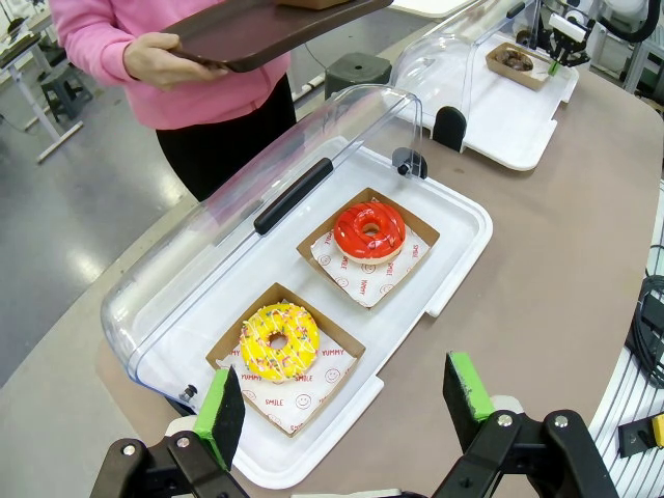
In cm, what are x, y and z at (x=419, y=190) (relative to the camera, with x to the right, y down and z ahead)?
(13.0, -9.5, 54.0)

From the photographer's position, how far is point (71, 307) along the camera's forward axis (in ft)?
5.153

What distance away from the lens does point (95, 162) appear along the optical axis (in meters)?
2.146

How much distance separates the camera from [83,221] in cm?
187.0

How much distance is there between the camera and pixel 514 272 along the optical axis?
47.3 centimetres

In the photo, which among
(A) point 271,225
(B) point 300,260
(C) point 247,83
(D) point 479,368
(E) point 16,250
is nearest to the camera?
(A) point 271,225

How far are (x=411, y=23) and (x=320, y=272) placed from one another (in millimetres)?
2927

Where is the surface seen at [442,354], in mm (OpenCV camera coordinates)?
(134, 120, 429)

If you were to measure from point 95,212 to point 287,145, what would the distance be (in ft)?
6.651

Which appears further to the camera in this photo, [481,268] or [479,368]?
[481,268]

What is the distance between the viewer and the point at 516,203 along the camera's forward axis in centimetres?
53.1

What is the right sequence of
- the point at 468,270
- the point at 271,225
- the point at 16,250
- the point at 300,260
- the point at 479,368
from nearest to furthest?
the point at 271,225, the point at 479,368, the point at 468,270, the point at 300,260, the point at 16,250

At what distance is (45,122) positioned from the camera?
6.883 ft

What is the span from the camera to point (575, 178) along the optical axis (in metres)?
0.547

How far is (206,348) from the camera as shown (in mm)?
458

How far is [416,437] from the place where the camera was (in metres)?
0.382

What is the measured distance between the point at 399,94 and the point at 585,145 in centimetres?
44.6

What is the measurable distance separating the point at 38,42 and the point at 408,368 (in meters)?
5.679

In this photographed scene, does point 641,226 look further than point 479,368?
Yes

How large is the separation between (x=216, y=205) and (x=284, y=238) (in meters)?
0.189

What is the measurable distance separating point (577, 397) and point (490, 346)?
0.456 ft

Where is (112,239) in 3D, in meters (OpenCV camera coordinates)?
(-1.167, -0.082, 1.769)
